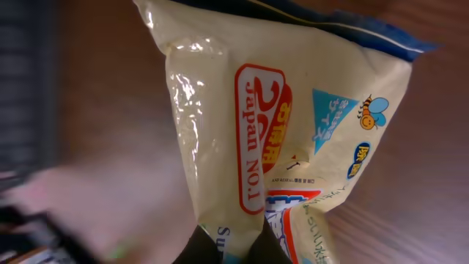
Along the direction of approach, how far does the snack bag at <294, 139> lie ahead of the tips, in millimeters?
36 millimeters

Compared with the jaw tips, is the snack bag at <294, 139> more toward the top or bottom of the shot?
Top

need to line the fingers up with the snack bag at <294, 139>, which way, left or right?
Right

